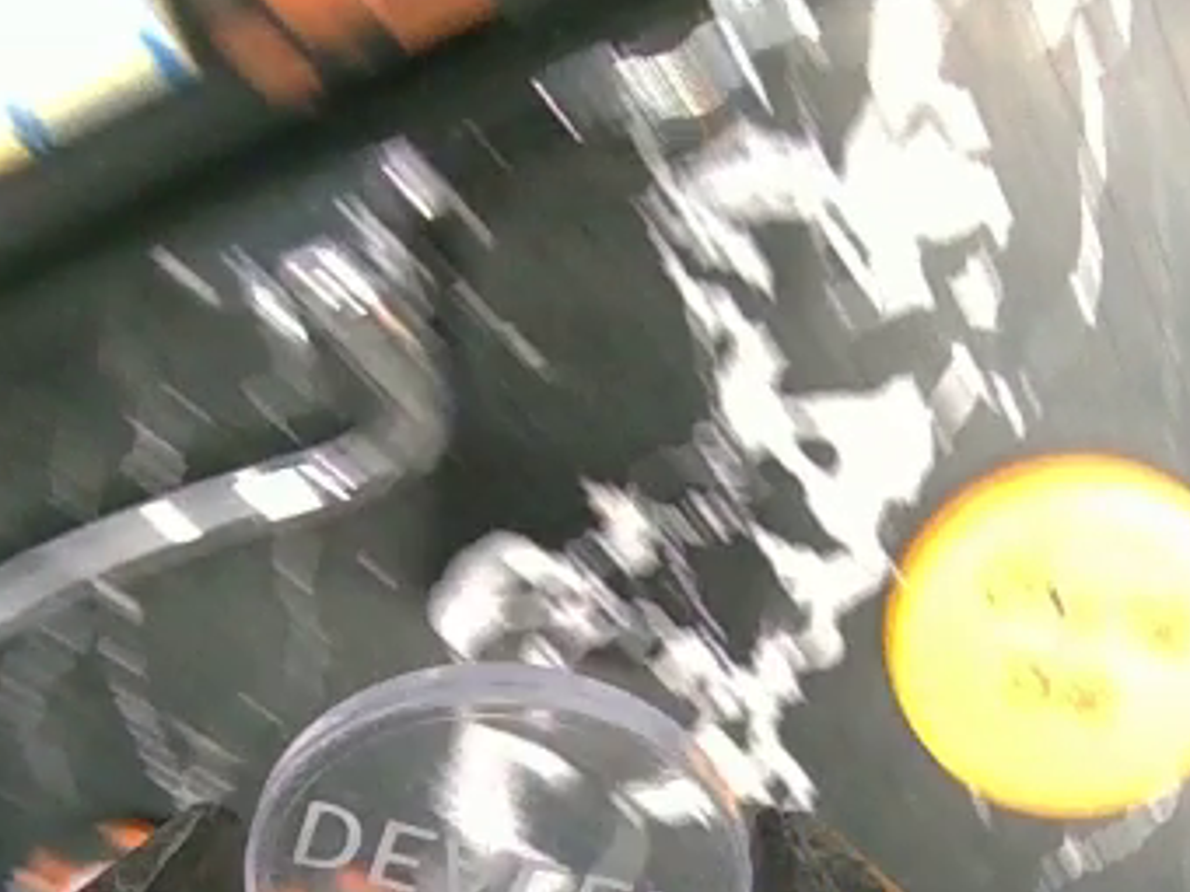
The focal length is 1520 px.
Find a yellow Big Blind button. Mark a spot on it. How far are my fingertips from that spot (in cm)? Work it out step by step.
Where the fingertips would meet: pixel (496, 846), depth ~ 14.9 cm
Yellow Big Blind button: pixel (1072, 641), depth ~ 20.8 cm
Forward = object depth - fingertip depth = 20.8 - 14.9 = 5.9 cm
Right of the fingertips ~ 7.6 cm
Down from the fingertips ~ -2.1 cm
Distance = sqrt(forward**2 + right**2 + down**2) = sqrt(5.9**2 + 7.6**2 + (-2.1)**2) = 9.8 cm
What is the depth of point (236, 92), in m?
0.16
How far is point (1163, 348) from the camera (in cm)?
19.6
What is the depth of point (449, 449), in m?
0.21
